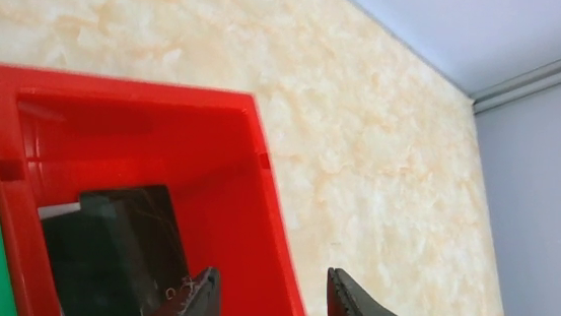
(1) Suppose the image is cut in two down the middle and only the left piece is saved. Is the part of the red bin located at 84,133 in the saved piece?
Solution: Yes.
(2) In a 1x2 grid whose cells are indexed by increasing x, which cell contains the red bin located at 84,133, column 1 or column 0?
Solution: Column 0.
